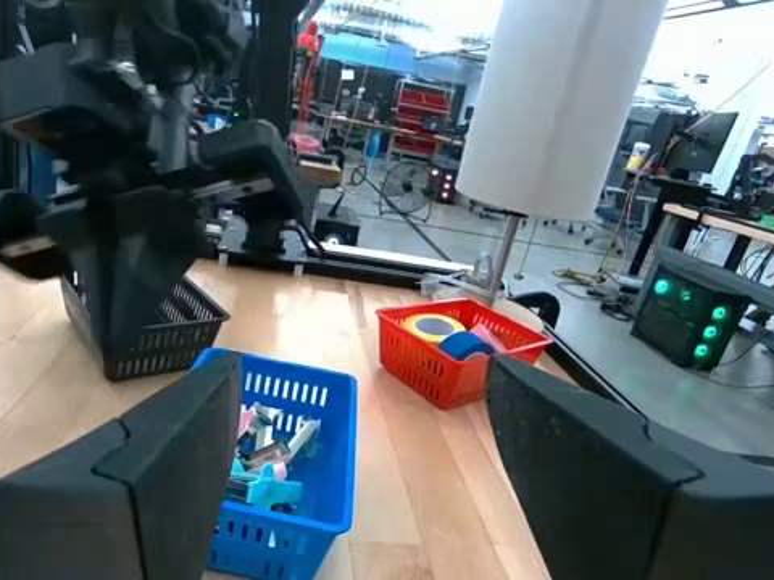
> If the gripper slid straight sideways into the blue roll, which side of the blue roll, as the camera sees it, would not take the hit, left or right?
right
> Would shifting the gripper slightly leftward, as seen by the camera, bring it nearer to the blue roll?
no
